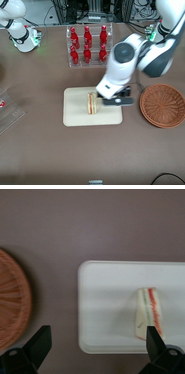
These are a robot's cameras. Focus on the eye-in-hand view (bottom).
<question>how far ahead of the gripper tips is the sandwich @ [149, 313] along its axis
Give it in cm. Round it.</question>
<answer>24</answer>
<question>how much do we shift the wrist sideways to center the fingers on the sandwich @ [149, 313]
Give it in cm. Round it.</question>
<answer>11 right</answer>
<question>I'd like the distance from the camera to the tray @ [107, 299]. Give it in cm. Round it.</question>
<answer>45</answer>
